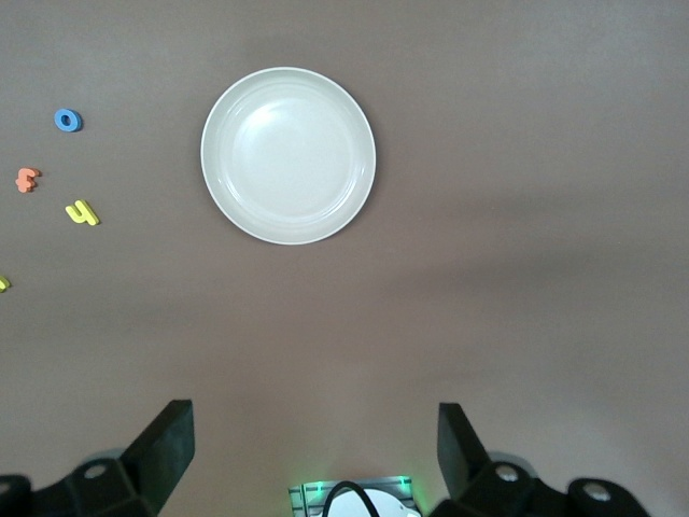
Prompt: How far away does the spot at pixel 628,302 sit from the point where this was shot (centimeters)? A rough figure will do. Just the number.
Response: 57

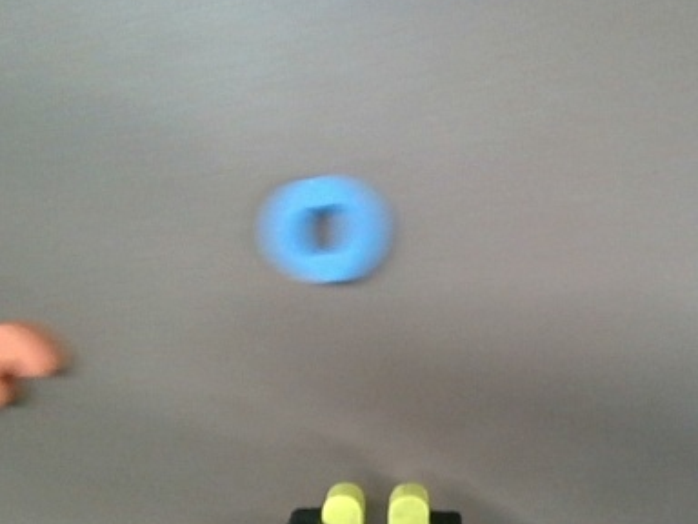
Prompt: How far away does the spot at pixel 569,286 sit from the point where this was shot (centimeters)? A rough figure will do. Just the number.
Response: 17

